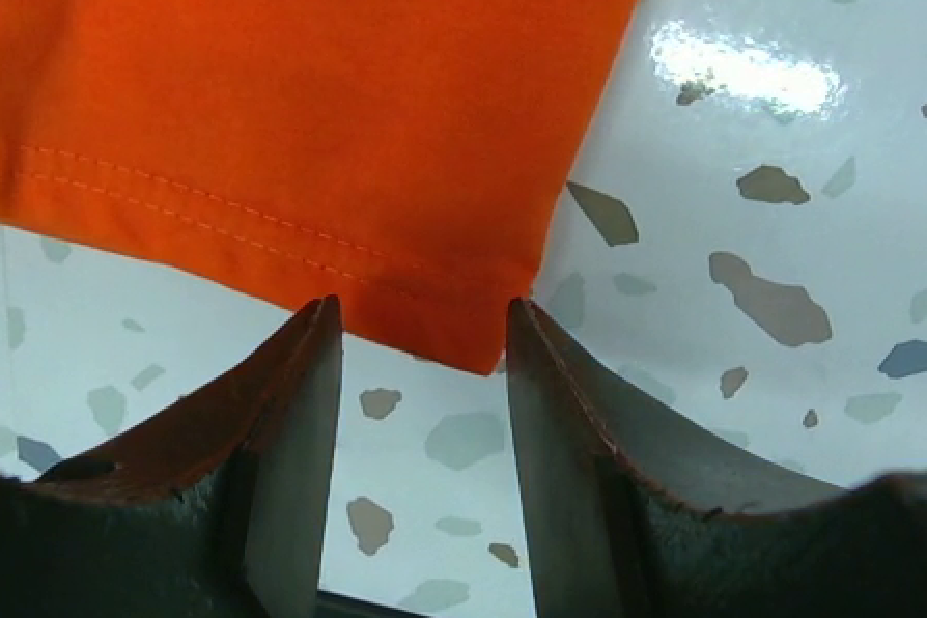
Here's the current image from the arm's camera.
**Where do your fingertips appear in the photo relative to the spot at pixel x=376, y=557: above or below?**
above

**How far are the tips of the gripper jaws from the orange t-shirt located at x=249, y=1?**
64 mm

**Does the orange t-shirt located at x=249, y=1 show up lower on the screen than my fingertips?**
no

